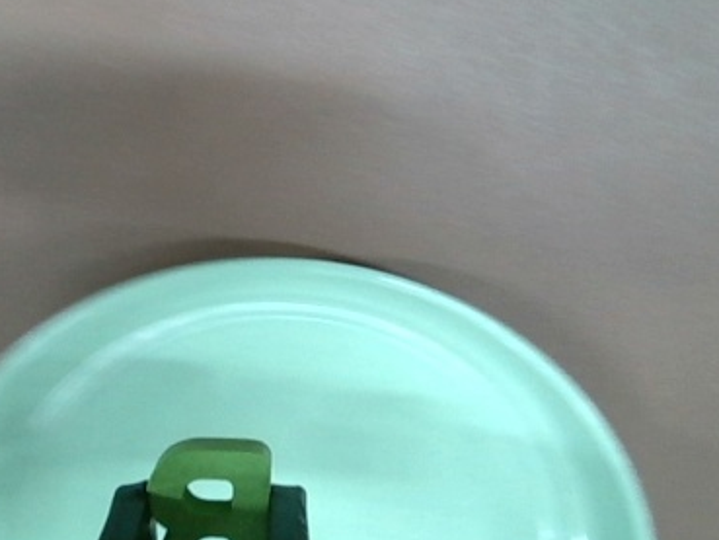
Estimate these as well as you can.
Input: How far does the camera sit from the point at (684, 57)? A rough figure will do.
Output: 0.20 m
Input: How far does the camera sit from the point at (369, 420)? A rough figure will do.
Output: 0.21 m
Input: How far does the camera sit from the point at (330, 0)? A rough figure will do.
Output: 0.19 m
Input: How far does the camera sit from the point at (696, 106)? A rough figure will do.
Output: 0.20 m
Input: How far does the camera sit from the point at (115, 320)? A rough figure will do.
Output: 0.19 m
